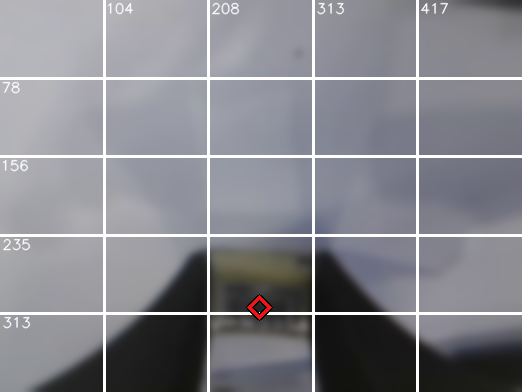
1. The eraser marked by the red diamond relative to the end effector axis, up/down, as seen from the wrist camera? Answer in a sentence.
Relative to where the jaws point in the wrist view, the eraser marked by the red diamond is 0.5 cm down.
